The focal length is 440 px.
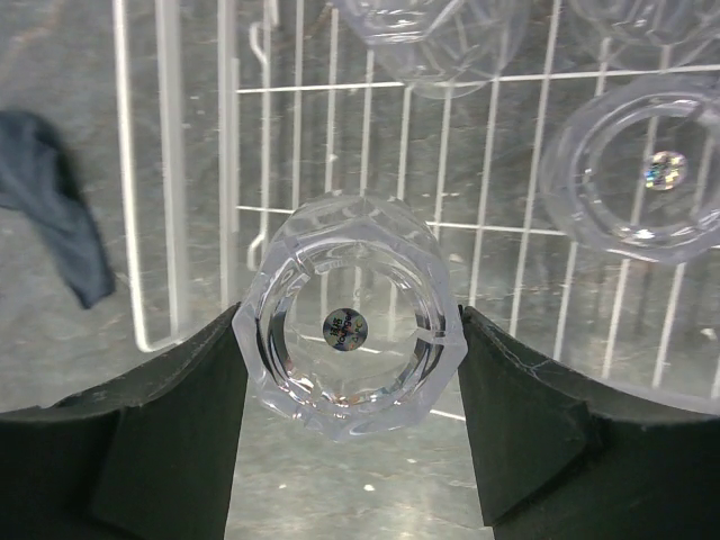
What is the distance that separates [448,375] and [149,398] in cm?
7.9

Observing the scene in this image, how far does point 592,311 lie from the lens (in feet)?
0.952

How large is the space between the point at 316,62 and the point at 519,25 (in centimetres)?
14.7

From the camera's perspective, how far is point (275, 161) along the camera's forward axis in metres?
0.367

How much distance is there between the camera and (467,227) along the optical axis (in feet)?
1.028

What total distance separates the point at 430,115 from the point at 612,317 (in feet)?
0.602

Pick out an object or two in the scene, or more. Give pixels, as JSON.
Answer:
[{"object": "clear faceted cup", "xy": [350, 331]}]

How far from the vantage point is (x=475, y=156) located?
301mm

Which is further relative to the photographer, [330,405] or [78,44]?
[78,44]

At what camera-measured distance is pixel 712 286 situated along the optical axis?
261mm

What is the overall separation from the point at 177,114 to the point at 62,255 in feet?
0.739

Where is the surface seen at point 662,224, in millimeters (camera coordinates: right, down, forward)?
(184, -29, 265)

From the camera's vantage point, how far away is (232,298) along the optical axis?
416 mm

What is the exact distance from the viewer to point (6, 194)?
1.703 ft

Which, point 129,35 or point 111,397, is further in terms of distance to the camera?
point 129,35

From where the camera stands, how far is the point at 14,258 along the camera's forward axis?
55.1 cm

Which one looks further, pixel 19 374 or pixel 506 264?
pixel 19 374

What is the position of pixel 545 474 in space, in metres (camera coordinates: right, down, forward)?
(0.034, 0.037, 0.080)
